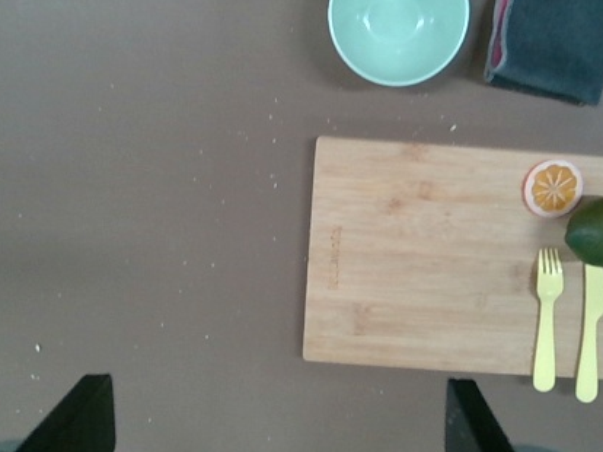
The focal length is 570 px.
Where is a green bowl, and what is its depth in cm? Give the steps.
Position in the image: (398, 2)
Edges: (328, 12), (468, 12)
Apparent span = 468 - 328 = 140 px
True span ≈ 11.9 cm
Distance from the camera = focal length * true span / apparent span = 570 * 11.9 / 140 = 48.5 cm
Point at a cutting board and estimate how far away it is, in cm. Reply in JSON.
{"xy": [427, 241], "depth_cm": 56.3}
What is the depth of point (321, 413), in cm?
62.6
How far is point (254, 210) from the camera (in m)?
0.575
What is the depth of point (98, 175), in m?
0.569
